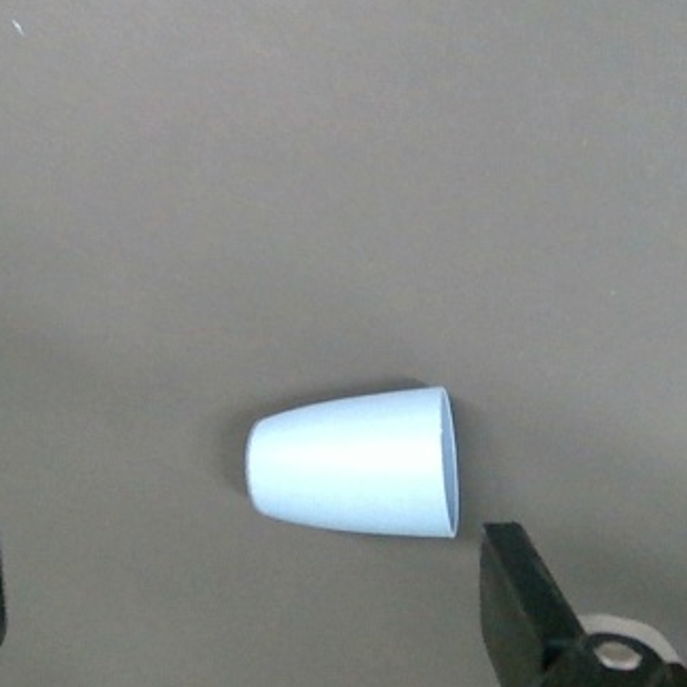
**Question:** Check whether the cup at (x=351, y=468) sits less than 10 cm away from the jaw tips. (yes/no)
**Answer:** no

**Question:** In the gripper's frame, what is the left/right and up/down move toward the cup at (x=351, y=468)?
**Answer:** 3.8 cm right; 6.1 cm down

